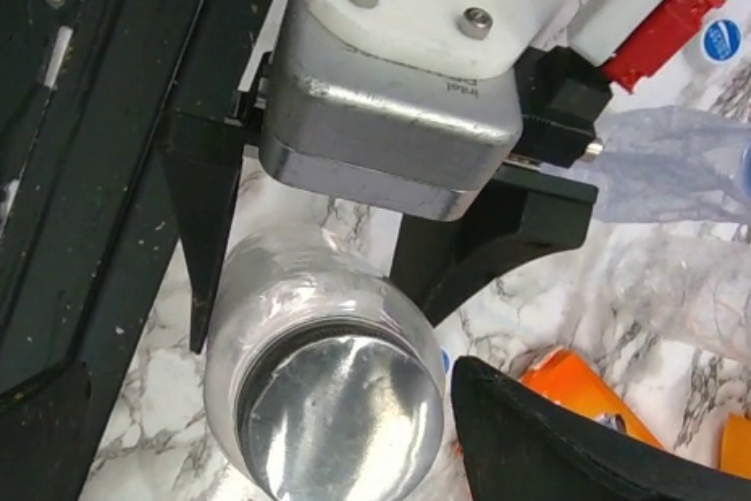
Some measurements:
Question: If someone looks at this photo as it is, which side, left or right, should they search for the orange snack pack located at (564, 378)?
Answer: right

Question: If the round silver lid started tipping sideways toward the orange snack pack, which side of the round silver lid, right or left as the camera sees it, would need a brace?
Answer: right

